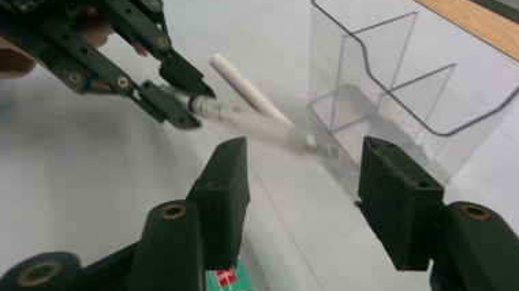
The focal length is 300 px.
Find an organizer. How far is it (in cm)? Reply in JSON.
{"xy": [414, 86], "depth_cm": 18.1}
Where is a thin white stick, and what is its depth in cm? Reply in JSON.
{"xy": [228, 73], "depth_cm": 30.4}
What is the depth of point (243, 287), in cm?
16.5
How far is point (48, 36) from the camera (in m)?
0.147
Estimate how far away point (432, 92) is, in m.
0.198
